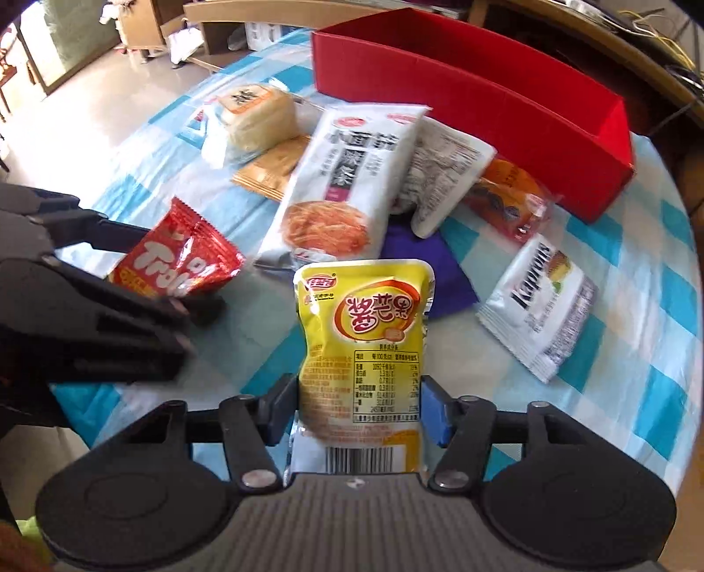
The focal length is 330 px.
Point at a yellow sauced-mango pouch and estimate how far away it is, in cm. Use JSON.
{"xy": [363, 312], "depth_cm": 13.6}
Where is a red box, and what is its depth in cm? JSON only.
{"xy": [546, 116], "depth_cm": 16.8}
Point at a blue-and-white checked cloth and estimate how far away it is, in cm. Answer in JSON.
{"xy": [629, 380], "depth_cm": 16.1}
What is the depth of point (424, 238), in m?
0.186
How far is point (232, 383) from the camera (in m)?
0.165
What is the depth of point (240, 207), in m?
0.210
